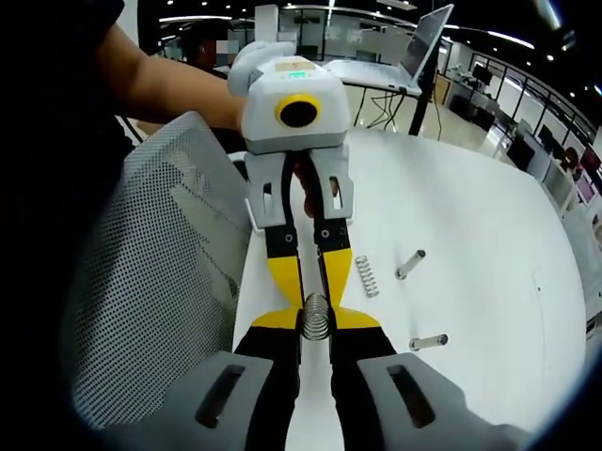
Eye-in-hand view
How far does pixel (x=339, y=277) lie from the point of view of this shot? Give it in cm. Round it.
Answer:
13 cm
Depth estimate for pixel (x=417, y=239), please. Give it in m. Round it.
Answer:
0.27 m
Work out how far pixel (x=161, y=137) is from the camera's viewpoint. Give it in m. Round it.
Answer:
0.15 m
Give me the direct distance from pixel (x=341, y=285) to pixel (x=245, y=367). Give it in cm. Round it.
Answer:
9 cm
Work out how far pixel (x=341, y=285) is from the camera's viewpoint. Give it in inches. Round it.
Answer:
5 in
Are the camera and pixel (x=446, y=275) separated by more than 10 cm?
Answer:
yes
